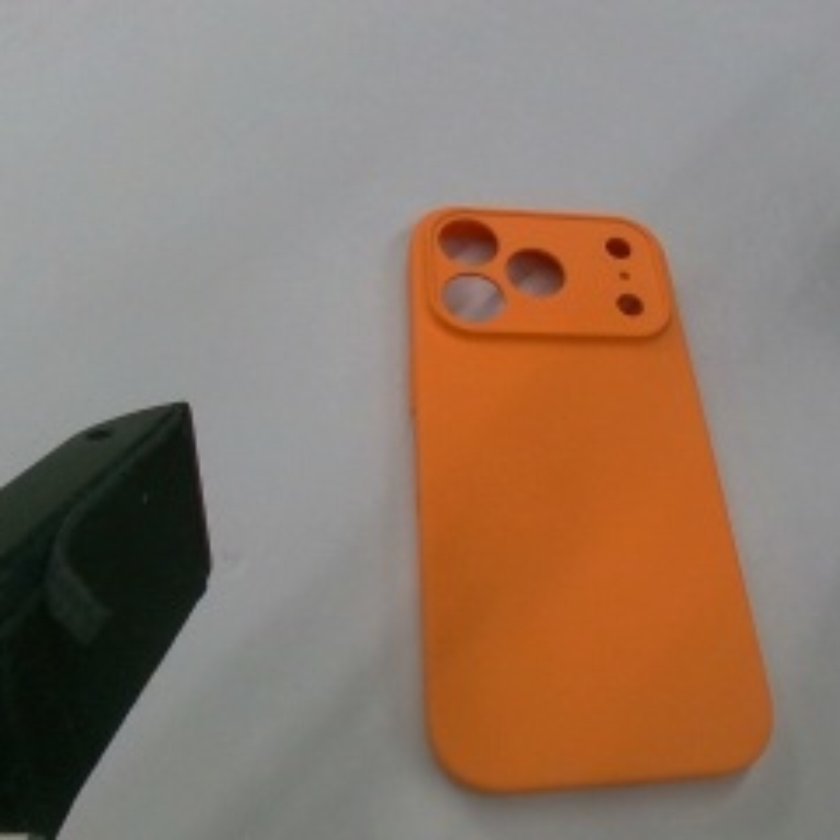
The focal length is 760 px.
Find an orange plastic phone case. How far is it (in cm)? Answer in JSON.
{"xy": [589, 635], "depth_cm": 16.5}
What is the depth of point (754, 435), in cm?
21.0
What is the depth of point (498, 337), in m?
0.196
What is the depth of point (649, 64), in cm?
28.0
